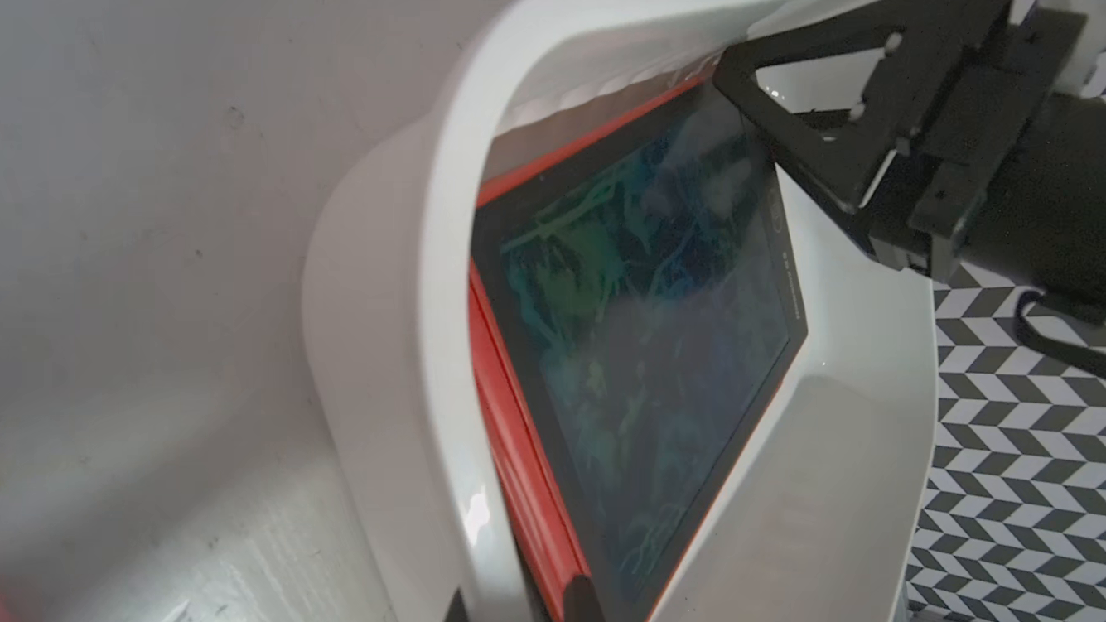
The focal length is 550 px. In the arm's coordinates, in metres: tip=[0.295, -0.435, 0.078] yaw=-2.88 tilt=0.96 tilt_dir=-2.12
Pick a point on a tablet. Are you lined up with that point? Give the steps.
Tablet: pixel (637, 315)
Where the gripper would land if lowered straight down: (311, 550)
Gap right in the image ~ 0.074 m
Gap up in the image ~ 0.056 m
Image right, in the arm's axes = (cos(yaw), sin(yaw)) = (cos(-2.88), sin(-2.88)) = (-0.966, -0.259)
Image up, in the arm's axes = (-sin(yaw), cos(yaw)) = (0.259, -0.966)
Move = gap right * image right + gap up * image up = 0.074 * (-0.966, -0.259) + 0.056 * (0.259, -0.966) = (-0.057, -0.073) m
Goal = tip + move = (0.295, -0.435) + (-0.057, -0.073) = (0.238, -0.508) m
Length of the move = sqrt((-0.057)**2 + (-0.073)**2) = 0.093 m
Lined up (within 0.02 m)? 0.093 >= 0.02, so no
